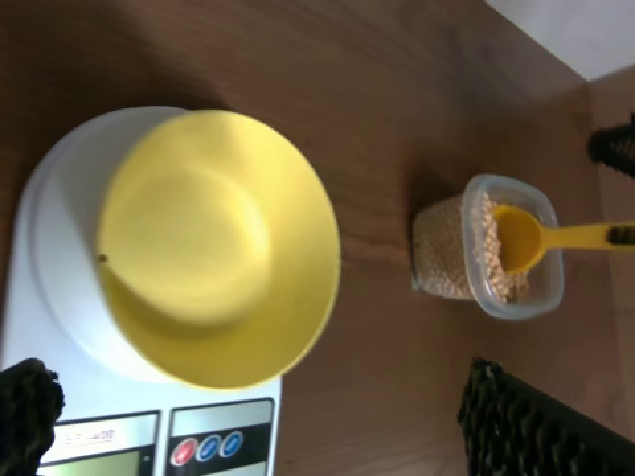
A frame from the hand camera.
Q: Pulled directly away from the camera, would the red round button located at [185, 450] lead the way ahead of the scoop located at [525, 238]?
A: no
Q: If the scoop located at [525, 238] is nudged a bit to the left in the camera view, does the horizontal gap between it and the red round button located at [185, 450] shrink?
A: yes
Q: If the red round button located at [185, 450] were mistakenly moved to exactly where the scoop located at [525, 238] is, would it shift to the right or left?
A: right
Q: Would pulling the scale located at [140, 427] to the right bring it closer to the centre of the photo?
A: yes
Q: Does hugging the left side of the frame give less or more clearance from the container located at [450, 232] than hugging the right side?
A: more
